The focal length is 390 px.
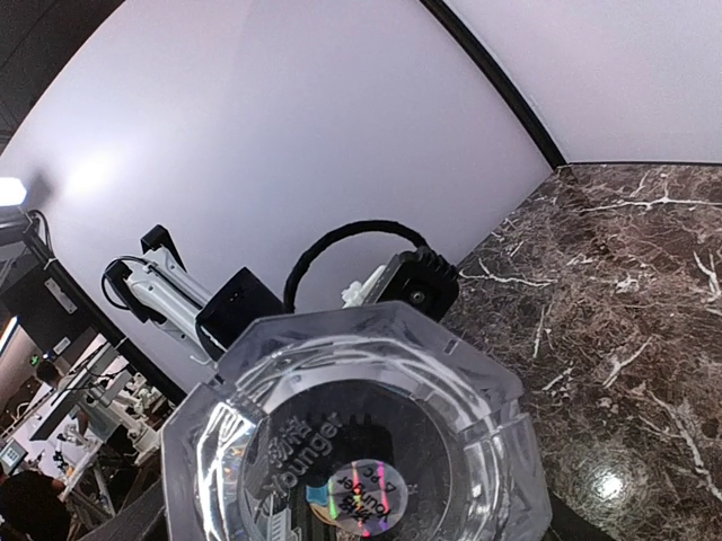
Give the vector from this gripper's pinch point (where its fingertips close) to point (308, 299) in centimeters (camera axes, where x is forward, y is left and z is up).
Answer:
(70.1, 8.7, -0.6)

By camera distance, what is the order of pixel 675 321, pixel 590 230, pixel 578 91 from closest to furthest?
pixel 675 321 → pixel 590 230 → pixel 578 91

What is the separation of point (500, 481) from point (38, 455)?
11.983 ft

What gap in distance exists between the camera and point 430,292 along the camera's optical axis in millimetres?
195

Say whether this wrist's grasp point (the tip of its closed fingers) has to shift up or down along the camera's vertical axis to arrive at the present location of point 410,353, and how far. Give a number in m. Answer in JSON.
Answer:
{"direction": "up", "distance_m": 0.036}

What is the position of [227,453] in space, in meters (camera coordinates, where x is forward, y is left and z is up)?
(0.065, 0.023, -0.034)

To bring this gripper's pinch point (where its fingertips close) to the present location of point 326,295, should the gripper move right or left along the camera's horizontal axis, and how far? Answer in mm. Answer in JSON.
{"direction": "left", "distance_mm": 49}

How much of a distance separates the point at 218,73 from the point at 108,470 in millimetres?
3650

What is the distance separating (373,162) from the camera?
0.752 meters

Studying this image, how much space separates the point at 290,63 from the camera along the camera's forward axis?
0.691 meters

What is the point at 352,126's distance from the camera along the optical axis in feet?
2.403

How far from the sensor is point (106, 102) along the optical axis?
2.142ft

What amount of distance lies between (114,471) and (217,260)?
3.407 meters

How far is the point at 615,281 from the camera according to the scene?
1.287 feet

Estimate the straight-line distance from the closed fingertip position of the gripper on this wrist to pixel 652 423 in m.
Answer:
0.298

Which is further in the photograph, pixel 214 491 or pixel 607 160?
pixel 607 160

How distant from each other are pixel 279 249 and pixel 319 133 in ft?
0.804

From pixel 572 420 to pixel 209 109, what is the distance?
777 millimetres

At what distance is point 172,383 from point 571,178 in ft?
3.146

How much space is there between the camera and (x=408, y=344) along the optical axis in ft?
0.249

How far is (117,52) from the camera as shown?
63.2 cm

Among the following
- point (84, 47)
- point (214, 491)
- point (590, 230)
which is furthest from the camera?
point (84, 47)

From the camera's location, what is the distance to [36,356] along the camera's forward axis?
3.633 m

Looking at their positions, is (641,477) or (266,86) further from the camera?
(266,86)

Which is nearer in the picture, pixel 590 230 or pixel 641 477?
pixel 641 477

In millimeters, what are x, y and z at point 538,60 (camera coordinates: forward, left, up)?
(589, -351, 394)

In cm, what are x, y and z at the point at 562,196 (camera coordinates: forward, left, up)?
(64.1, -39.7, 14.0)
